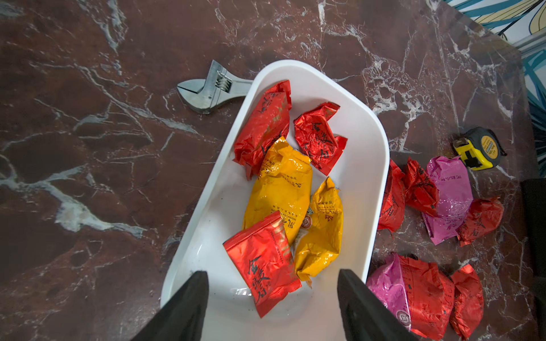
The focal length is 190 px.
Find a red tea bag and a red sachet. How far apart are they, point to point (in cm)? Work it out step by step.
Red tea bag: at (258, 249), depth ≈ 17.2 cm
Red sachet: at (268, 123), depth ≈ 17.5 cm
Gap in the image plane ≈ 10.7 cm
Depth gap = 17.5 - 17.2 = 0.3 cm
Straight-line distance = √(gap in the image plane² + depth gap²) = √(10.7² + 0.3²) = 10.7 cm
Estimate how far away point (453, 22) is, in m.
0.422
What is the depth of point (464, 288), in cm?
28.5
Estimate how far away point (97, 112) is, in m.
0.178
